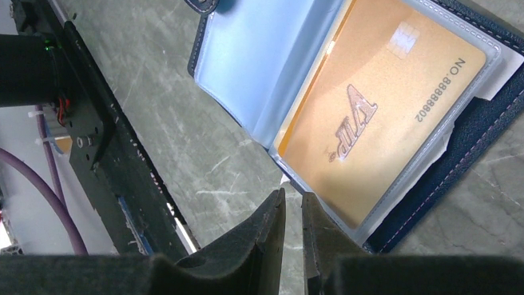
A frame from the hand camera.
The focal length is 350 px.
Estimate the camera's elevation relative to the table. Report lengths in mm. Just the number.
135
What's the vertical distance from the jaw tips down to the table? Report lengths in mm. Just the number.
26
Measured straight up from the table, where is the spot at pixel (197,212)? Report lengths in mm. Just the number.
0
